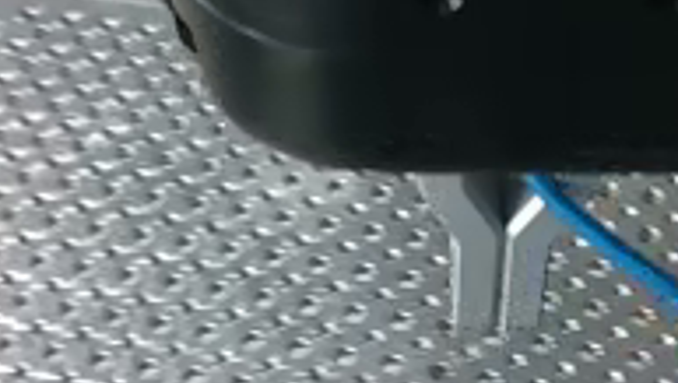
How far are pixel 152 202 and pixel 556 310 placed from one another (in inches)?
7.34

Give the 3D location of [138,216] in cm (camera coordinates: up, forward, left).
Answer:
(-1.1, 48.3, 8.9)

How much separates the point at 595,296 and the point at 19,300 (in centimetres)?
24.6

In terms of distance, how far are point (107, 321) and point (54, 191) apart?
71mm

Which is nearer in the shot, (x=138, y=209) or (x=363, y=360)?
(x=363, y=360)

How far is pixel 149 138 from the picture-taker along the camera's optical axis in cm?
50.5

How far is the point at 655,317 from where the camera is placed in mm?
437

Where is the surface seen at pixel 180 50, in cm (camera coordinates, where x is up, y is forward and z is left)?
(6.8, 52.9, 7.6)

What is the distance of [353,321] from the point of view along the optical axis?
17.62 inches

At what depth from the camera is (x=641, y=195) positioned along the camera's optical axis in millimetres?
470

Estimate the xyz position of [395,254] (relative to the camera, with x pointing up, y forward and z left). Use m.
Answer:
(-0.028, 0.464, -0.024)

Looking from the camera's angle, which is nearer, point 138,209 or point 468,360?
point 468,360

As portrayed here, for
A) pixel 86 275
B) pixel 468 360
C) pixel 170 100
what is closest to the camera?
pixel 468 360

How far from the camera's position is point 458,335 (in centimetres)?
44.0

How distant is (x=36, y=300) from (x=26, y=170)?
0.067 metres

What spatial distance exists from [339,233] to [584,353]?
0.388 feet

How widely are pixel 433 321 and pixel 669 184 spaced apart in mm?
126

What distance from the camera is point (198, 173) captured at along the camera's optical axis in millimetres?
491

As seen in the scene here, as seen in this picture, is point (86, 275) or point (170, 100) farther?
point (170, 100)

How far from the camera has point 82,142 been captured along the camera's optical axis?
50.6cm

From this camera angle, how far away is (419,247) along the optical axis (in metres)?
0.463

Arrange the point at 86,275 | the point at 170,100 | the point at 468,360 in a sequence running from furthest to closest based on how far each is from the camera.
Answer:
the point at 170,100, the point at 86,275, the point at 468,360

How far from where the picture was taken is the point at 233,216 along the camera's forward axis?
0.479 metres
